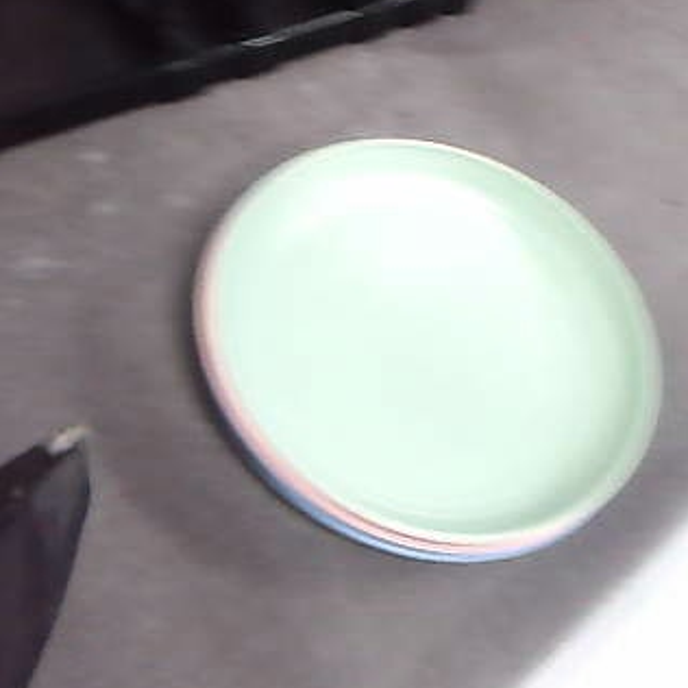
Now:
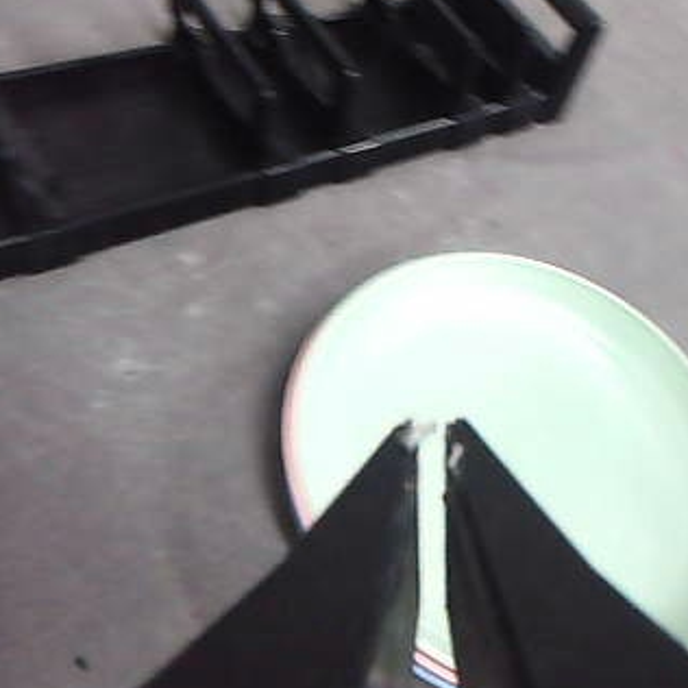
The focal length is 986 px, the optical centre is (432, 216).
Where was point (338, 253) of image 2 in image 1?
[249, 147]
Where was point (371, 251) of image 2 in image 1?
[282, 144]
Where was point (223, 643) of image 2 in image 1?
on the gripper
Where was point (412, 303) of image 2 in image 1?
[325, 191]
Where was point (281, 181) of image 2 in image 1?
[184, 77]
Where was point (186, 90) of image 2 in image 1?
out of view
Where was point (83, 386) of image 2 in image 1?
out of view
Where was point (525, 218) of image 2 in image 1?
[436, 108]
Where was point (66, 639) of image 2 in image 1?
out of view
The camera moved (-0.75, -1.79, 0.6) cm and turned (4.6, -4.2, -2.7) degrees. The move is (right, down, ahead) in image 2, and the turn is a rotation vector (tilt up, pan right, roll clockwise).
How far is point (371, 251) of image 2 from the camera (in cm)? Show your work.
Same point in image 1: (282, 144)
Lens distortion: small
With the camera's turn undone = (282, 144) rotated by (-4.6, 4.2, 2.7) degrees = (357, 218)
Shift in y = 218 - 251 = -33 px
Pixels from centre = 218 - 216 = 2 px
Depth = (focal length · move down - pixels from centre · move ahead) / shift = (986 · (-1.79) - 2 · 0.6) / (-33) = (-1764.94 - 1.2) / (-33) = -1766.14 / (-33) = 53.5 cm
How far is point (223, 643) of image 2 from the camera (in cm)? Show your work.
Same point in image 1: it moves with the camera, so can't triangulate
Depth by eye ≈ 7.7 cm
